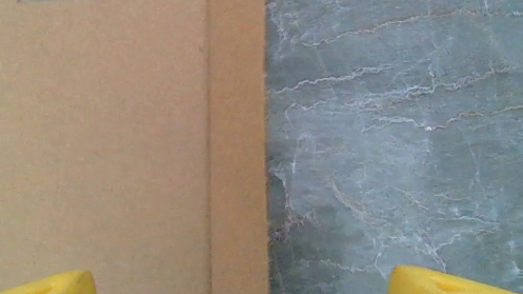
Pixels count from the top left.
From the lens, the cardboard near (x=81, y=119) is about 18.1 cm away.
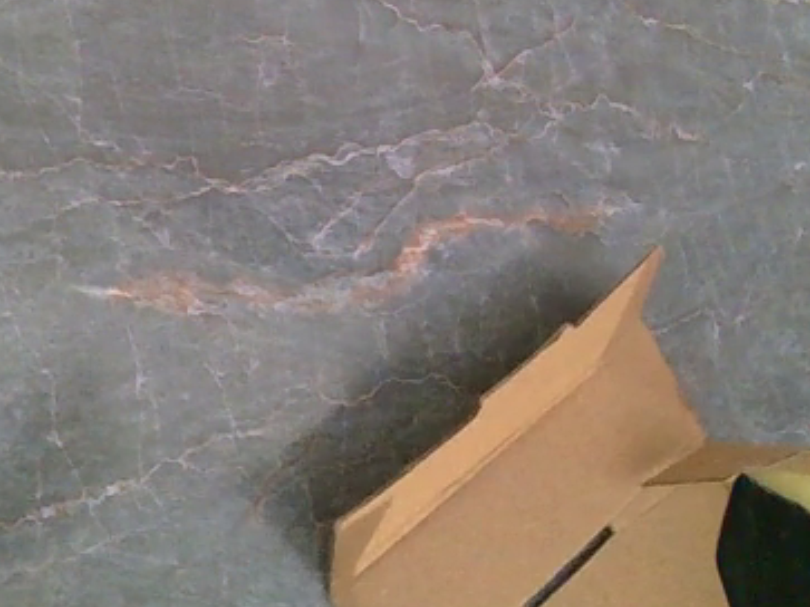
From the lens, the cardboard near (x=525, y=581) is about 25.9 cm away.
